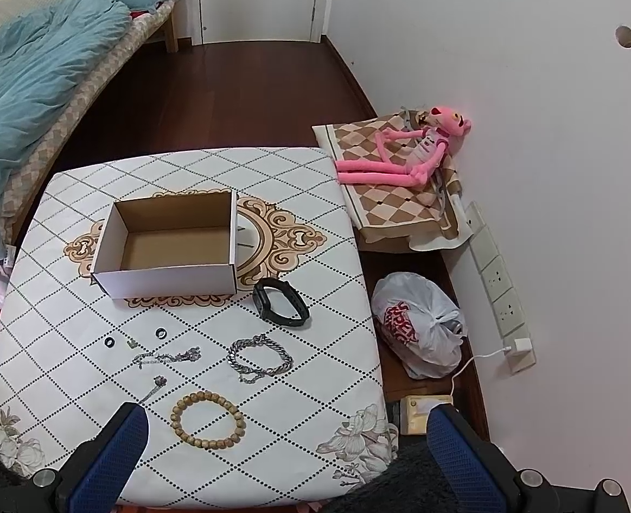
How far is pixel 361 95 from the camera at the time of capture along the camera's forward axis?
157.5 cm

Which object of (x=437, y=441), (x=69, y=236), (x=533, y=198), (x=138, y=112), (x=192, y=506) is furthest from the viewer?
(x=138, y=112)

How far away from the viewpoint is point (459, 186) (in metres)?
0.867

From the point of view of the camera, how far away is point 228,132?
4.441ft

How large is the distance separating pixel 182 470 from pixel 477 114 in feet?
3.131

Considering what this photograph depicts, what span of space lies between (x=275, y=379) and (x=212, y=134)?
4.098 feet

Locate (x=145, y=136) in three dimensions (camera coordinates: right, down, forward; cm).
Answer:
(-74.2, -57.0, 130.2)

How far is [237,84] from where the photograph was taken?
64.64 inches

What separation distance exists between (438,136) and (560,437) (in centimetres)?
78.4

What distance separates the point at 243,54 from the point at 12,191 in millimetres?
1882

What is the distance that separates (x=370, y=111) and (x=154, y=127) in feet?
3.282

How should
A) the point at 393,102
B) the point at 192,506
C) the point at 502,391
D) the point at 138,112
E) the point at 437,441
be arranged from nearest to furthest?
the point at 437,441 → the point at 192,506 → the point at 502,391 → the point at 393,102 → the point at 138,112

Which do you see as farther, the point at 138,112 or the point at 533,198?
the point at 138,112

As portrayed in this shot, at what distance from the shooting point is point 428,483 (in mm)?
260

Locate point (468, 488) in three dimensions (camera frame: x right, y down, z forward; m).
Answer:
(0.045, 0.062, 0.070)

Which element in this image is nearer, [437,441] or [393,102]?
[437,441]

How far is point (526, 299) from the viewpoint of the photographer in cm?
62.7

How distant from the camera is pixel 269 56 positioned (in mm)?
1941

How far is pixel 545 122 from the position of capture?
1.735 feet

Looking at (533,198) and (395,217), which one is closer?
(533,198)

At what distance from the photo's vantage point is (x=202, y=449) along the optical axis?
30.6cm

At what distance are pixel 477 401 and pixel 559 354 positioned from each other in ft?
1.013

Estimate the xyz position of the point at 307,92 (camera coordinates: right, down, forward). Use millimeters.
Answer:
(-27, -889, 1652)
